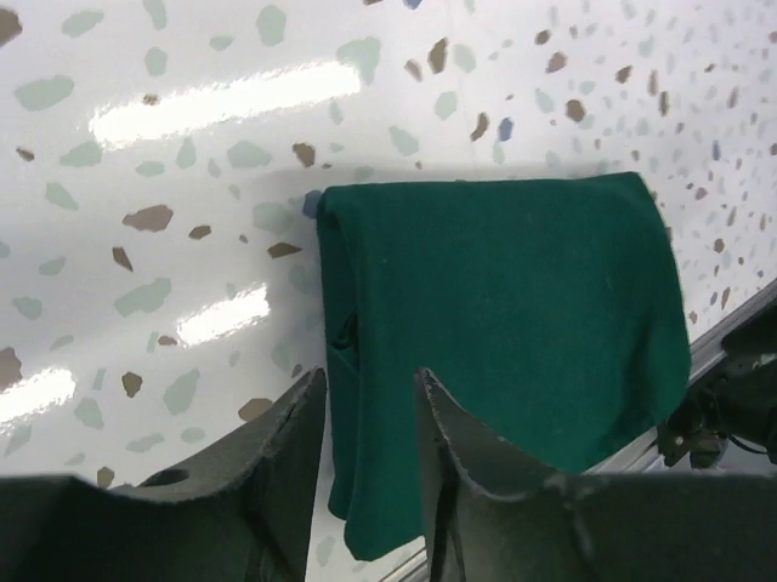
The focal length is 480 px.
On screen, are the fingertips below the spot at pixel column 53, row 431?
no
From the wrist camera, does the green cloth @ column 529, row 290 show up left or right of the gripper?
right
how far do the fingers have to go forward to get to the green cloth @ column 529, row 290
4.1 inches
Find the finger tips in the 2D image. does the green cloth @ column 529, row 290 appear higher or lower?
higher
